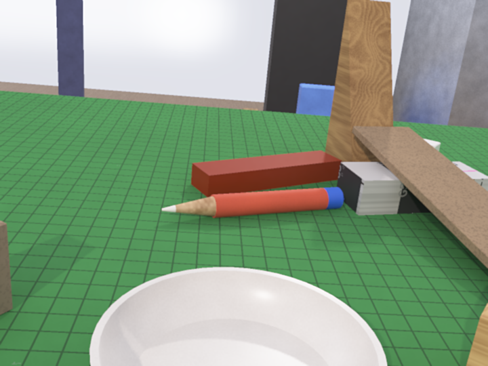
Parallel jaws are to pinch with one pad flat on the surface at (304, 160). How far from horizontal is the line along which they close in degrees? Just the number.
90

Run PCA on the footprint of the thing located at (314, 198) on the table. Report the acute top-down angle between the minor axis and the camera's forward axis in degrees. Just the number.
21

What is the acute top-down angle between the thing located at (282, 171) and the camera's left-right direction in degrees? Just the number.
31

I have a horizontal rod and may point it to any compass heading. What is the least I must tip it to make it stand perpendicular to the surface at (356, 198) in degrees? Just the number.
0

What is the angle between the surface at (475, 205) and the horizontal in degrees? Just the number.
8

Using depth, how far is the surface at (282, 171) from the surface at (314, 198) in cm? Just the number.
4.8

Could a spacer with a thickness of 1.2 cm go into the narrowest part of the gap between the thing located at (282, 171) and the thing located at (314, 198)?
Yes.

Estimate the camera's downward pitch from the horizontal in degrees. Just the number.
21

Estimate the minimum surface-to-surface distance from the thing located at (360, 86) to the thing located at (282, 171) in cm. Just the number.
1.8

